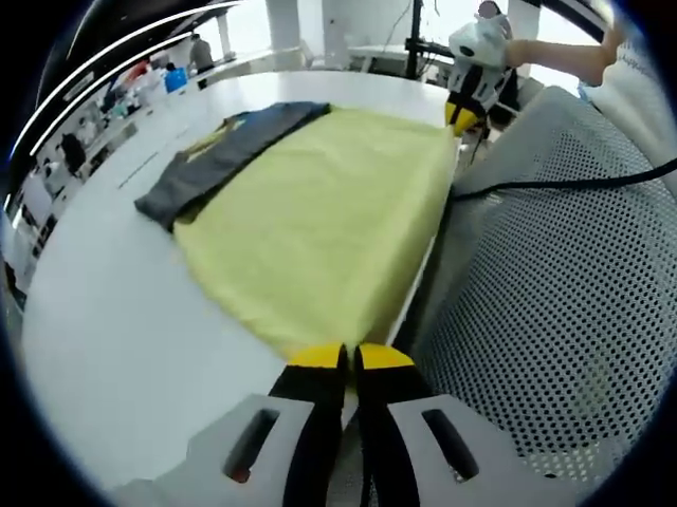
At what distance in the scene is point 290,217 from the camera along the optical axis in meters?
0.189

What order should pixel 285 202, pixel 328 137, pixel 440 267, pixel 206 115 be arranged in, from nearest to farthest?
pixel 440 267 < pixel 285 202 < pixel 328 137 < pixel 206 115

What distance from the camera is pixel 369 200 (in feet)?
0.645

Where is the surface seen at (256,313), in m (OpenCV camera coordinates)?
(-0.061, 0.043, 0.137)

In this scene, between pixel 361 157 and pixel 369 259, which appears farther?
pixel 361 157

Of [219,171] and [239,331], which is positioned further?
[219,171]

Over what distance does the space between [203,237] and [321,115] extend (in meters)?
0.274

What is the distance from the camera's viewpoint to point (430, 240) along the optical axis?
0.170 m

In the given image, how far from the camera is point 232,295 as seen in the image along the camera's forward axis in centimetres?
14.6

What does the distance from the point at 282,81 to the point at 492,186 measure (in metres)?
0.687

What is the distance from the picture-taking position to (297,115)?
0.317 metres

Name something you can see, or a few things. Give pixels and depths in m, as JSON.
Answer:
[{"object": "flat pale-yellow cloth garment", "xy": [317, 227], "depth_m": 0.178}]

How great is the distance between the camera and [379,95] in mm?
397

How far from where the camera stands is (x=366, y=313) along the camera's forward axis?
0.126 metres

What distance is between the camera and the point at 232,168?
0.239 meters

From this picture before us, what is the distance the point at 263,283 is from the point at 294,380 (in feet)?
0.298

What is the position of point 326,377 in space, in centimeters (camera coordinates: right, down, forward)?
(-0.8, 5.0, 7.7)

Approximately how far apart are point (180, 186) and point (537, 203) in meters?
0.366
